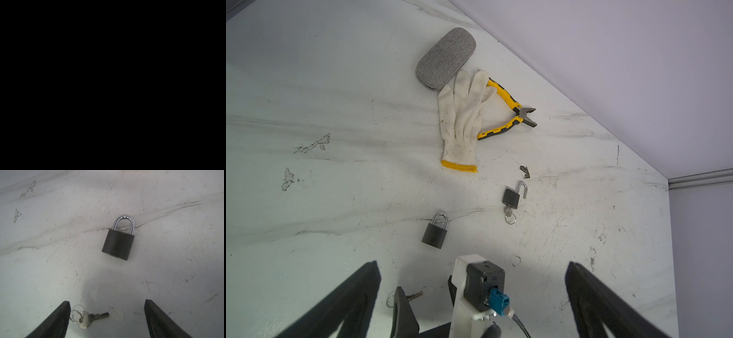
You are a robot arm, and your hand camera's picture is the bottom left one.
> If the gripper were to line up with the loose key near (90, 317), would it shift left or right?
left
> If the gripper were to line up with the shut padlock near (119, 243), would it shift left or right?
right
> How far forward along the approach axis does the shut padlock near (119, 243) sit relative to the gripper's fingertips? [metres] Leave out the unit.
0.04
